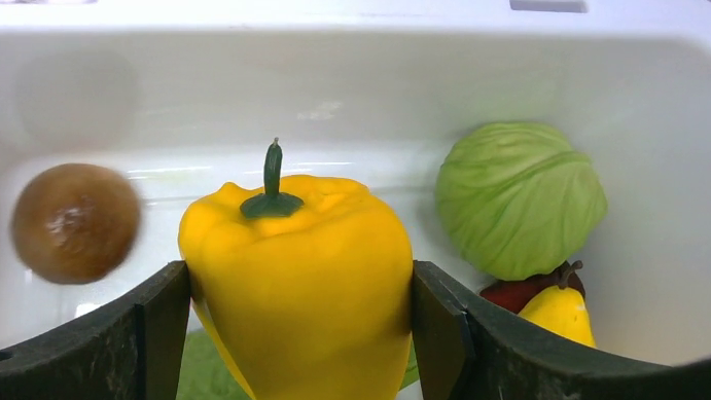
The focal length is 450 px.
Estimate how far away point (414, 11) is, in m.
0.186
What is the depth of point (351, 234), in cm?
12.3
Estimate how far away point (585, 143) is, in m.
0.270
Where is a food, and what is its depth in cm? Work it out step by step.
Pixel: (75, 219)
Opposite edges: (75, 164), (75, 283)
Size in the image = 283 − 164 = 119 px
Physical size ≈ 7.3 cm
Distance from the camera = focal length × physical size / size in the image = 450 × 7.3 / 119 = 27.6 cm
